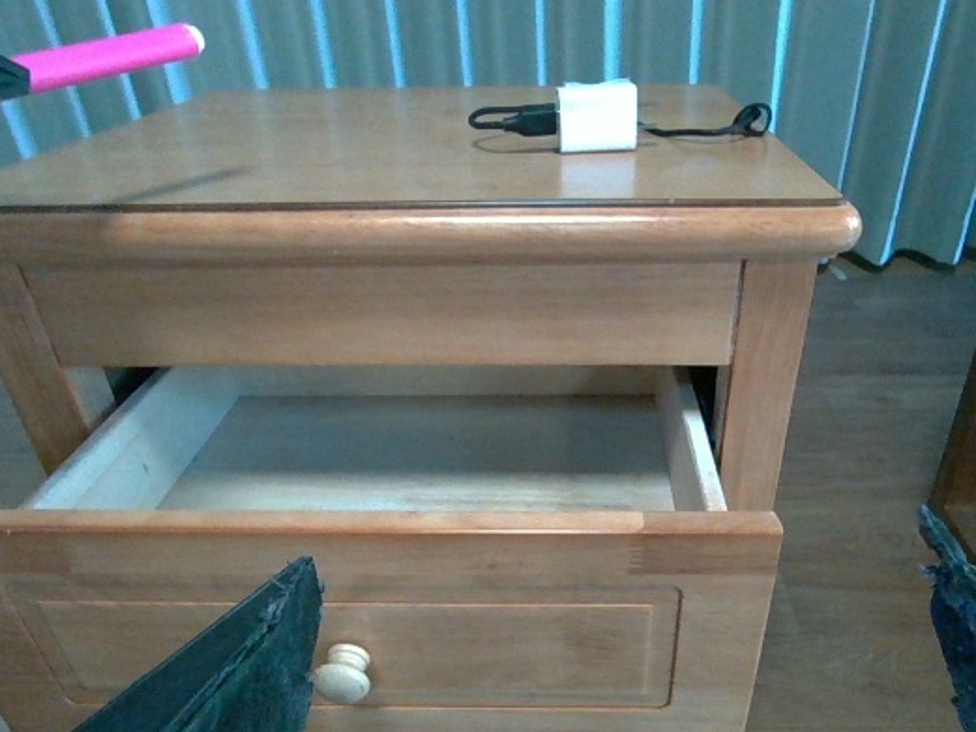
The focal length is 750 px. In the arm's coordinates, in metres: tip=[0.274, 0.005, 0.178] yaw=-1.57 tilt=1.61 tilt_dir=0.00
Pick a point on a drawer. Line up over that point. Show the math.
Drawer: at (354, 581)
Going straight down, the gripper lands: below the image
Offset right in the image ~ -0.097 m
Offset up in the image ~ 0.169 m
Image right, in the arm's axes = (cos(yaw), sin(yaw)) = (cos(-1.57), sin(-1.57)) = (0.001, -1.000)
Image up, in the arm's axes = (-sin(yaw), cos(yaw)) = (1.000, 0.001)
Move = offset right * image right + offset up * image up = -0.097 * (0.001, -1.000) + 0.169 * (1.000, 0.001) = (0.169, 0.097) m
New position = tip + move = (0.274, 0.005) + (0.169, 0.097) = (0.443, 0.102) m
Distance to move = sqrt(0.169**2 + 0.097**2) = 0.195 m
Lined up to begin with (within 0.02 m)? 0.195 >= 0.02, so no
